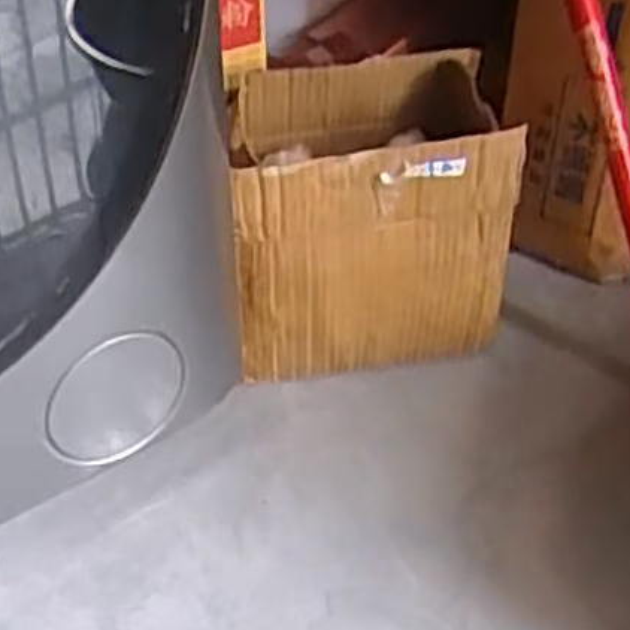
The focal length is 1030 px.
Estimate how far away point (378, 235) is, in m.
0.781
